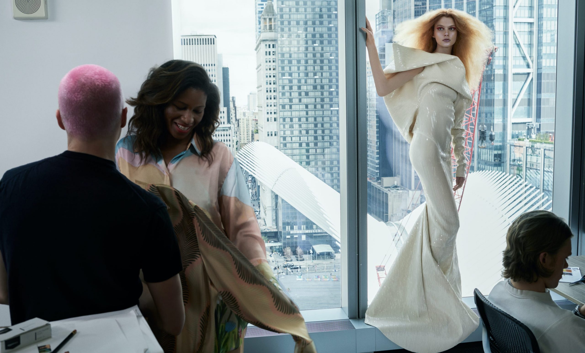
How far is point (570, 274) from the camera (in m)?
1.985
